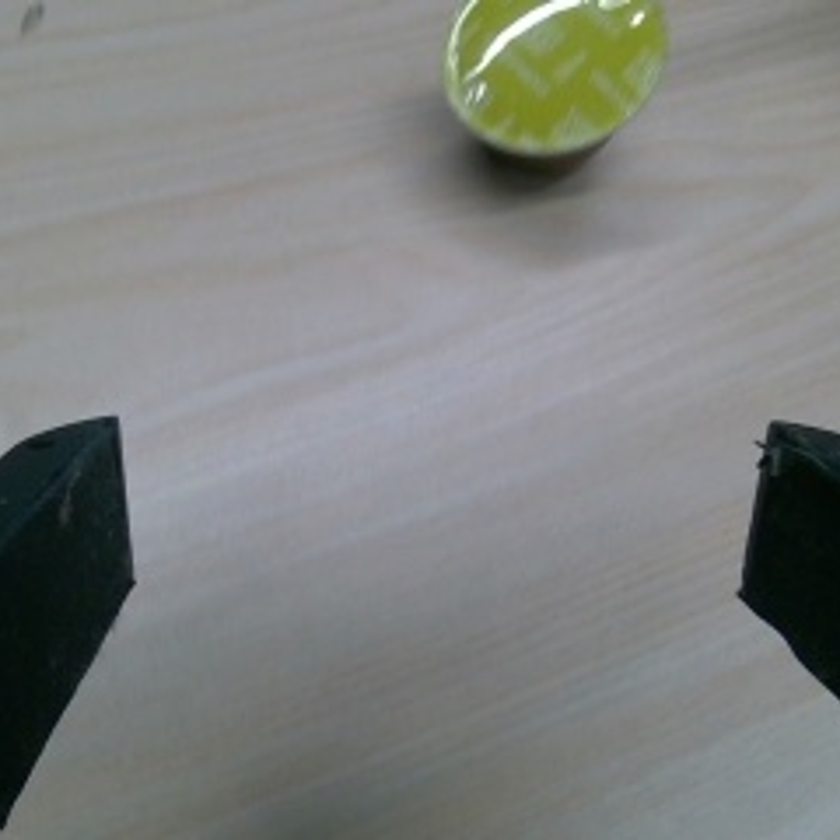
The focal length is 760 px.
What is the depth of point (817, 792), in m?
0.132
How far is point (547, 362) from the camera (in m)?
0.177
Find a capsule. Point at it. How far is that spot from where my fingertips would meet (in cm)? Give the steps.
Where the fingertips would meet: pixel (435, 470), depth ≈ 11.4 cm
Capsule: pixel (558, 71), depth ≈ 17.9 cm
Ahead = object depth − fingertip depth = 17.9 − 11.4 = 6.5 cm
Right of the fingertips ≈ 3.5 cm
Down from the fingertips ≈ -9.0 cm
Straight-line distance = √(ahead² + right² + down²) = √(6.5² + 3.5² + (-9.0)²) = 11.6 cm
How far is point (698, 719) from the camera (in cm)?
13.7
